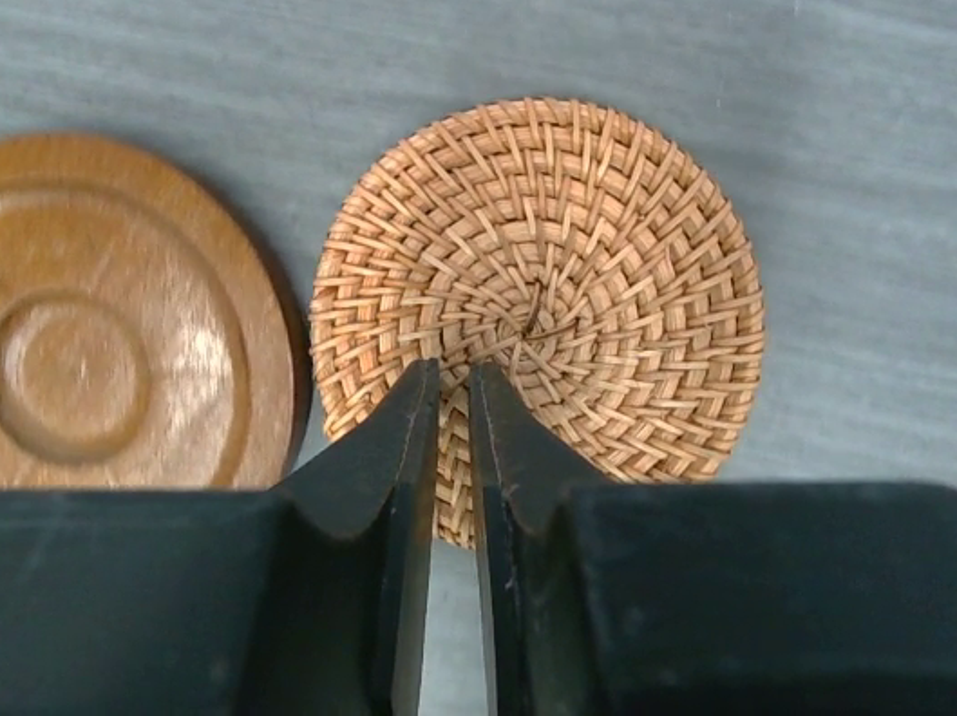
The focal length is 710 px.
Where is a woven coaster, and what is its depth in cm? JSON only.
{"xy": [541, 237], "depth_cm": 14.8}
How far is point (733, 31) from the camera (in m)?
0.15
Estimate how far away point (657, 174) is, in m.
0.14
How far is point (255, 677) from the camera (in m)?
0.04
